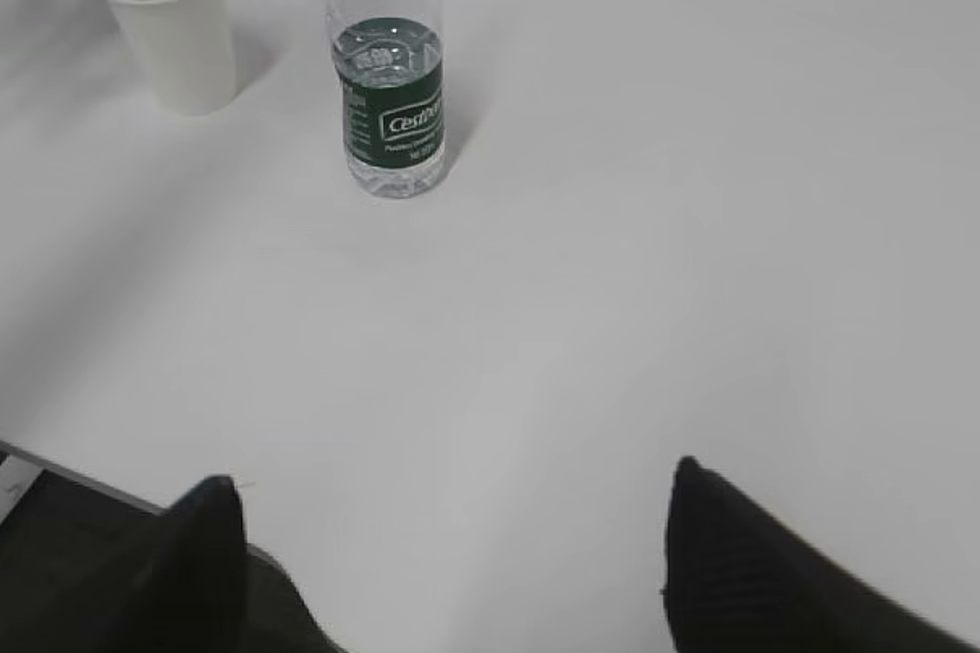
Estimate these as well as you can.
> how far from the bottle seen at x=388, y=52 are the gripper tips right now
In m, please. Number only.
0.327
